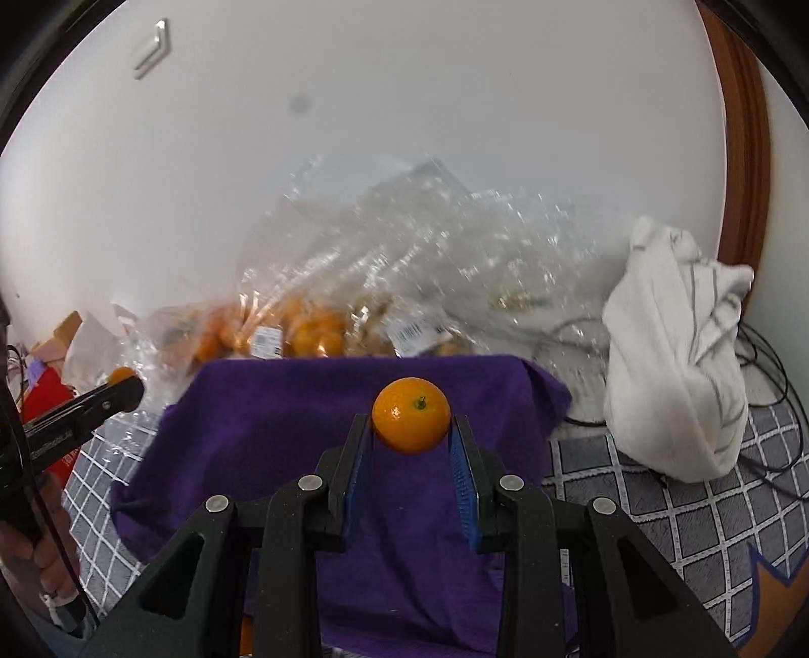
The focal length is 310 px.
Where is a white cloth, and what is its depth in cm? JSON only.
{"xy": [675, 403], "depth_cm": 13.5}
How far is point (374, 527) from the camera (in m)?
0.176
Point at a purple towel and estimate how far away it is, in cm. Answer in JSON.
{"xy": [251, 425], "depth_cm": 26.2}
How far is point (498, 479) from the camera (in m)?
0.079
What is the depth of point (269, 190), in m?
0.328
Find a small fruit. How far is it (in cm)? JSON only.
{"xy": [411, 416], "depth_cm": 10.8}
